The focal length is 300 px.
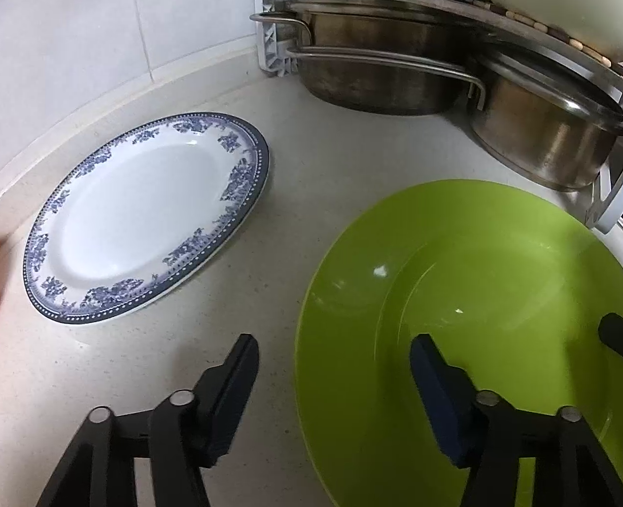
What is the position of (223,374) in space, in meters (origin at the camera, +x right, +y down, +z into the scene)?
(-0.027, 0.036, 0.084)

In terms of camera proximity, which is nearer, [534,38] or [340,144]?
[534,38]

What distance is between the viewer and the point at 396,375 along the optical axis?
11.1cm

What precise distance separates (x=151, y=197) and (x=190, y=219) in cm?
4.9

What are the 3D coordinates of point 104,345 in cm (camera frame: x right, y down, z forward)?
(-11.0, 4.7, 12.7)

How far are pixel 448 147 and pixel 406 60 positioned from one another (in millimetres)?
79

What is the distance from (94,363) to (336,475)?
12.9 centimetres

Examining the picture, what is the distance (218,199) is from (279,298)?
0.260ft

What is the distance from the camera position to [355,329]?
0.116 m

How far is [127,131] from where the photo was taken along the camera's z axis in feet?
0.795

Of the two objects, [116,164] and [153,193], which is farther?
[116,164]

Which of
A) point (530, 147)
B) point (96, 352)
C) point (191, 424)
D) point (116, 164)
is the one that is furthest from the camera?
point (116, 164)

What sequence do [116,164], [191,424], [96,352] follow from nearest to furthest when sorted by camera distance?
[191,424], [96,352], [116,164]

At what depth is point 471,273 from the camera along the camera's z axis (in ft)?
0.460

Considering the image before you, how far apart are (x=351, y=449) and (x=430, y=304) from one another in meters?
0.075

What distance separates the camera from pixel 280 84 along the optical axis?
31.0cm

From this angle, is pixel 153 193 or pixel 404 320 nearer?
pixel 404 320

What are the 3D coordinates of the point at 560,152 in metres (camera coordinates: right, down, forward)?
(0.187, -0.079, 0.163)

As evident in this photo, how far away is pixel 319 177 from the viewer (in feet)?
0.643

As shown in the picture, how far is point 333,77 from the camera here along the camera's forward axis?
23.8cm

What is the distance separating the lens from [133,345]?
0.128 m

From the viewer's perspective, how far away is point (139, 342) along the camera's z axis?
12.9cm

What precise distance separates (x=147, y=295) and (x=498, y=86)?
10.42 inches
